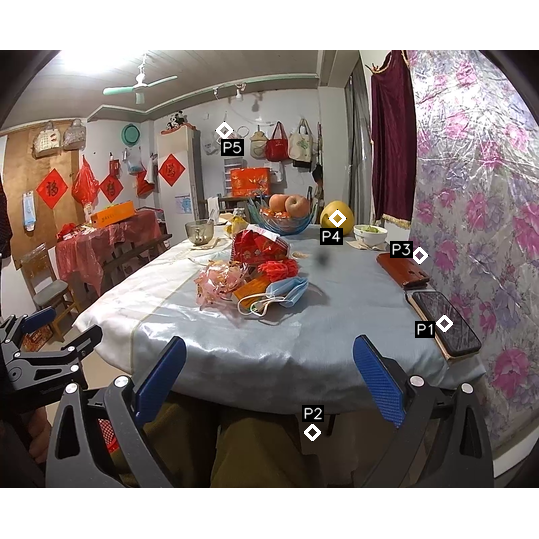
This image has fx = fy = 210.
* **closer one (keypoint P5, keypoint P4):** Keypoint P4.
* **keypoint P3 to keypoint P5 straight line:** 270 centimeters.
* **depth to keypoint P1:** 22 centimeters.
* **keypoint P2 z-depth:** 62 centimeters.
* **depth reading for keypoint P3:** 61 centimeters.
